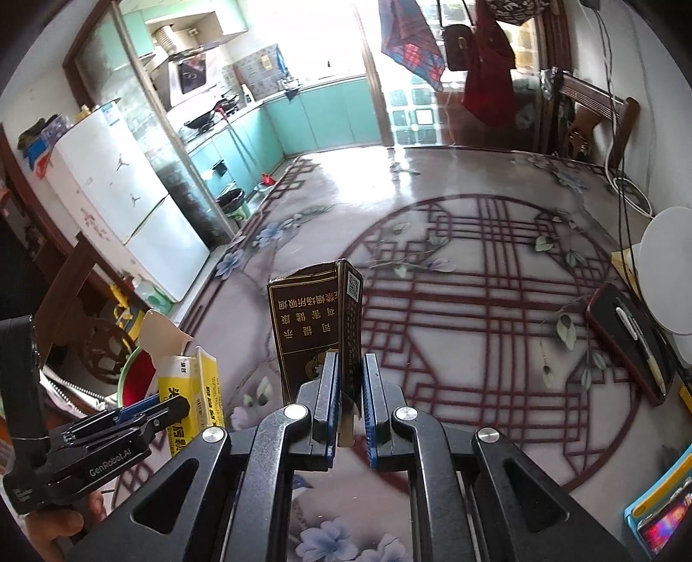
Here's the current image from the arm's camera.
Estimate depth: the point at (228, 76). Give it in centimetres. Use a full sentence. From the lens, the point at (228, 76) is about 215.6 cm away.
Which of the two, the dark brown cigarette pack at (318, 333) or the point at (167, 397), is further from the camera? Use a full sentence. Between the point at (167, 397) and the dark brown cigarette pack at (318, 333), the one that lies farther from the camera is the point at (167, 397).
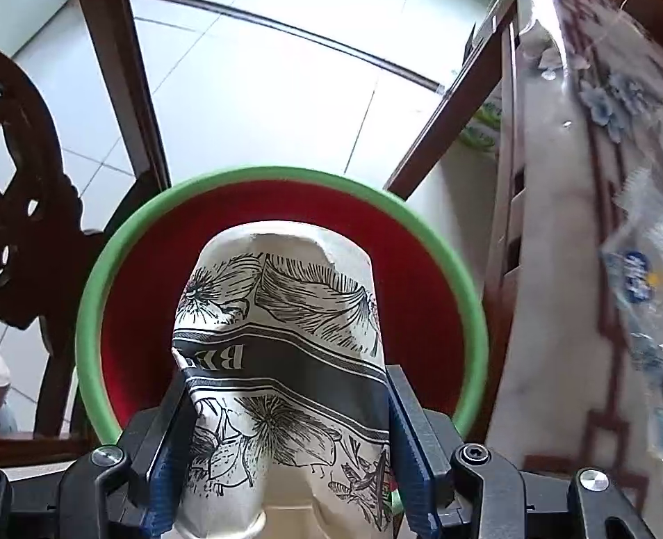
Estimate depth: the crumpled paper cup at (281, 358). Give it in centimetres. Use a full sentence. From the lens, the crumpled paper cup at (281, 358) is about 9.3 cm away.
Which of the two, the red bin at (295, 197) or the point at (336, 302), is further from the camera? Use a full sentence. Between the point at (336, 302) and the red bin at (295, 197), the one that lies farther from the camera is the red bin at (295, 197).
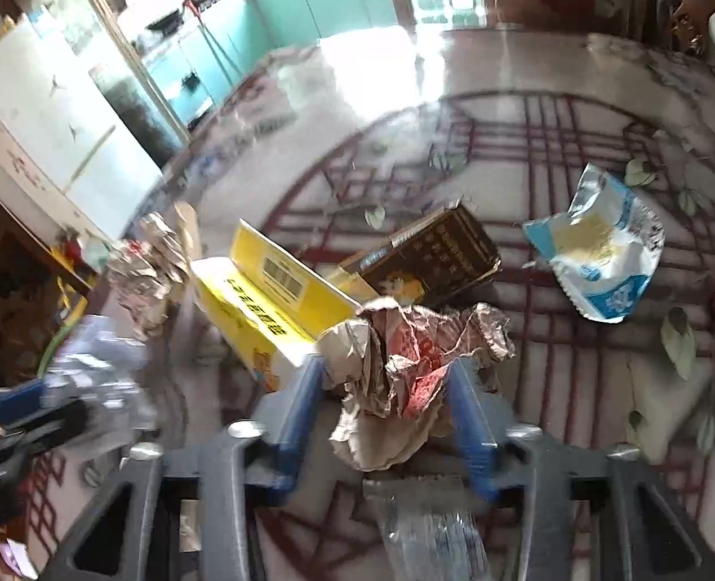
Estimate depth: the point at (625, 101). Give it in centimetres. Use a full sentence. From the lens, the point at (625, 101) is about 22.7 cm away.
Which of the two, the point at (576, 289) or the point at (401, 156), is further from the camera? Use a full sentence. Between the point at (401, 156) and the point at (576, 289), the one that lies farther from the camera is the point at (401, 156).
